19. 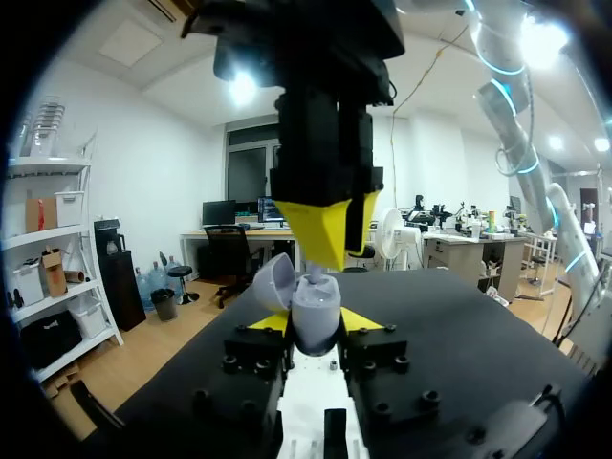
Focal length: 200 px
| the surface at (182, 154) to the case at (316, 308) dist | 3.09 m |
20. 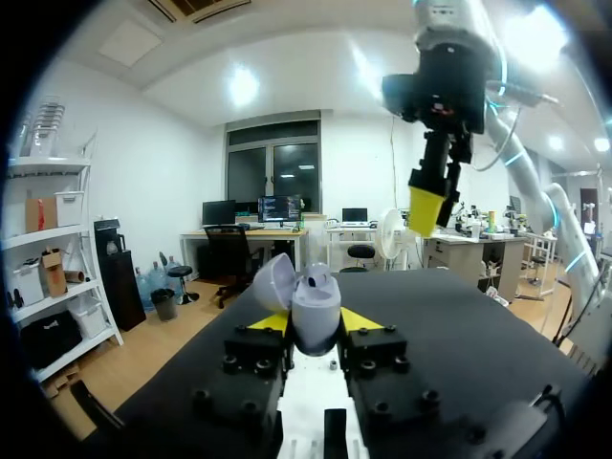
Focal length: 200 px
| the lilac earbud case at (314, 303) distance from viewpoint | 0.09 m |
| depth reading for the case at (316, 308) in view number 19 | 0.09 m |
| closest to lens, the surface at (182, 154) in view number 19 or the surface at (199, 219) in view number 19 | the surface at (182, 154) in view number 19 |
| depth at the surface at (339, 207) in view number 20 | 2.84 m |
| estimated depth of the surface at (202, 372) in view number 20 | 0.21 m |
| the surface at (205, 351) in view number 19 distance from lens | 0.26 m |
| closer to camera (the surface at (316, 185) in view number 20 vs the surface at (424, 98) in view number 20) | the surface at (424, 98) in view number 20 |
